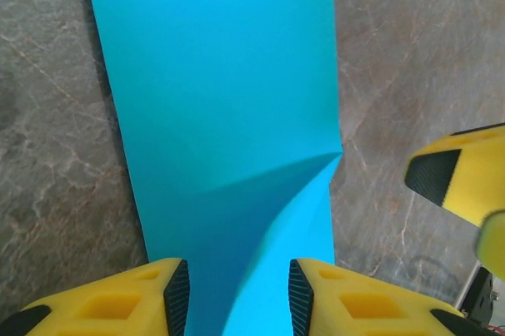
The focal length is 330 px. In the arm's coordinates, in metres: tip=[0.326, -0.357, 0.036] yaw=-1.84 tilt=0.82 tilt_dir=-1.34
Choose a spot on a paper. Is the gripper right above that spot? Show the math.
Paper: at (222, 76)
Going straight down, the gripper lands at: (197, 252)
Gap right in the picture ≈ 0.010 m
Gap up in the picture ≈ 0.058 m
Picture right, in the arm's axes = (cos(yaw), sin(yaw)) = (cos(-1.84), sin(-1.84)) = (-0.266, -0.964)
Picture up, in the arm's axes = (-sin(yaw), cos(yaw)) = (0.964, -0.266)
Move = gap right × picture right + gap up × picture up = 0.010 × (-0.266, -0.964) + 0.058 × (0.964, -0.266) = (0.053, -0.025) m
Goal = tip + move = (0.326, -0.357) + (0.053, -0.025) = (0.379, -0.382) m
Length of the move = √(0.053² + (-0.025)²) = 0.059 m
Lined up (within 0.02 m)? 0.059 ≥ 0.02, so no
